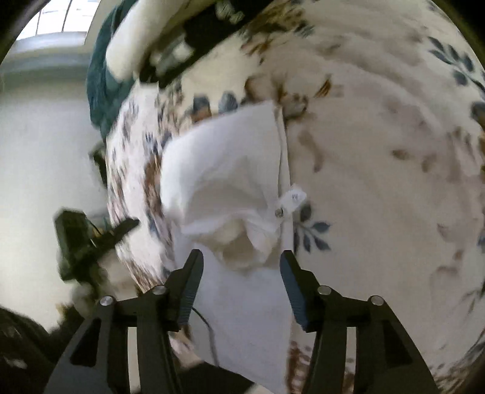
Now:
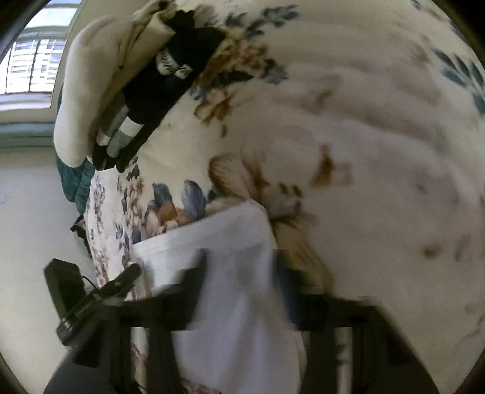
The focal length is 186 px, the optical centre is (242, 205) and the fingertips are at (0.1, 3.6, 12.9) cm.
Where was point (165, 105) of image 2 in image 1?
[217, 38]
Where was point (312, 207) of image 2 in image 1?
[314, 109]
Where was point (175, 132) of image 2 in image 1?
[222, 59]
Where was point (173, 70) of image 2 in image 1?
[229, 15]
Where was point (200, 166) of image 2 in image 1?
[238, 82]
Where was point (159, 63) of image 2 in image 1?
[218, 8]
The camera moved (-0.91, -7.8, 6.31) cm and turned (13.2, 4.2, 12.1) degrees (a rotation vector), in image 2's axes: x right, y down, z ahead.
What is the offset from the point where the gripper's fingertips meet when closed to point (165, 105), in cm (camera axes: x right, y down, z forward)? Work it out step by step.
In image 1: (217, 38)
Lens distortion: too large to triangulate
Depth by eye: about 24.3 cm
Right of the camera: about -12.1 cm
Down from the camera: about -15.7 cm
From the fingertips = (right, down, depth) - fingertips = (-12.1, -15.7, 24.3) - (0.1, 3.6, 12.9) = (-12.2, -19.3, 11.4) cm
Would closing now pinch that exact spot? no
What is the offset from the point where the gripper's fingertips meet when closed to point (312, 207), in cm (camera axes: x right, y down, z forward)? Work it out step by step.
In image 1: (314, 109)
Lens distortion: too large to triangulate
Depth by eye: about 13.7 cm
Right of the camera: about 5.5 cm
Down from the camera: about 0.2 cm
From the fingertips = (right, down, depth) - fingertips = (5.5, 0.2, 13.7) - (0.1, 3.6, 12.9) = (5.4, -3.4, 0.8) cm
Would closing now pinch that exact spot? no
